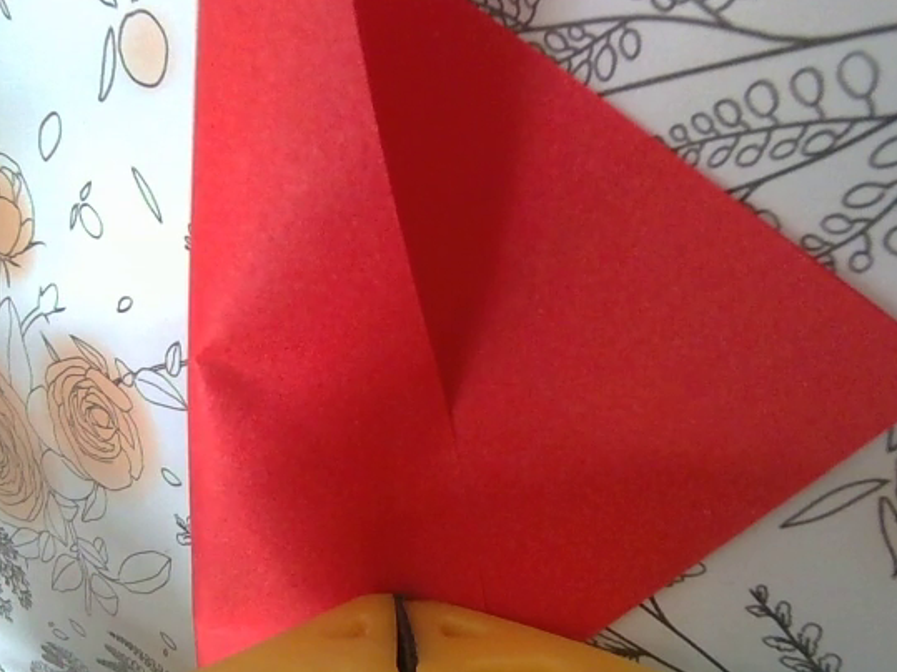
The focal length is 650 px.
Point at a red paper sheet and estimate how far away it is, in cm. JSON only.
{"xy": [510, 366], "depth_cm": 6.9}
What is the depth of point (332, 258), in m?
0.07
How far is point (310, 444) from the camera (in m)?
0.09
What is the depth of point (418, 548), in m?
0.08
